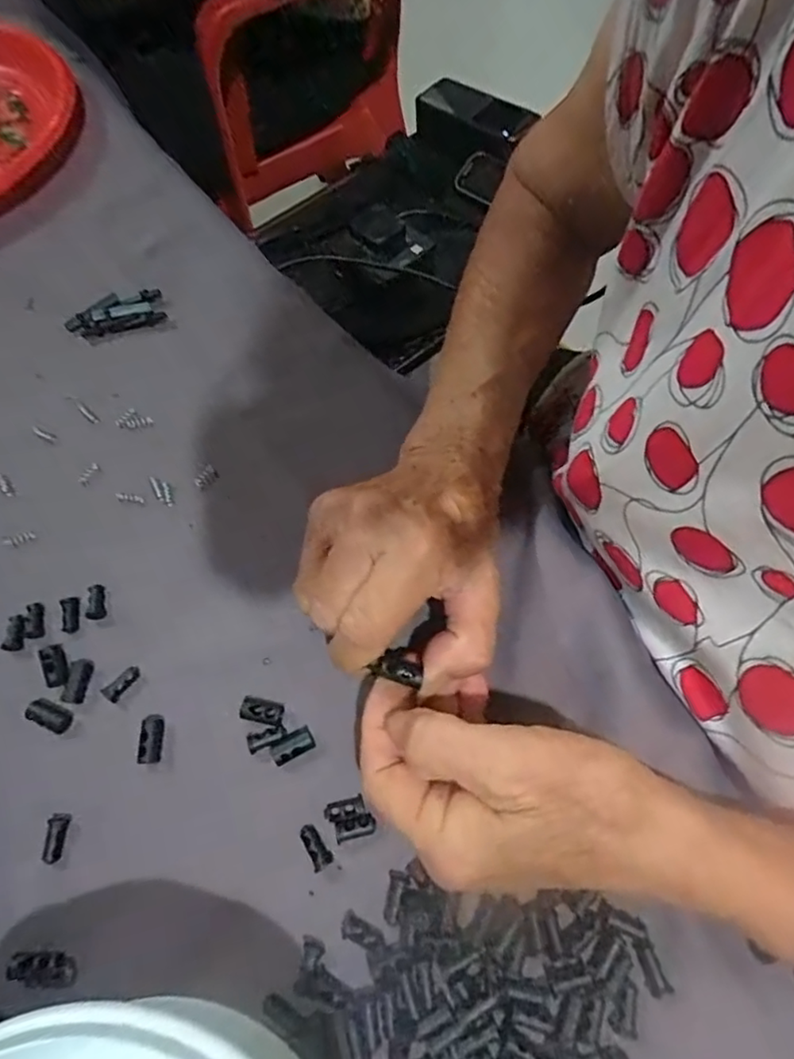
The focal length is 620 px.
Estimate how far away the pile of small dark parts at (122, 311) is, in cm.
37.7
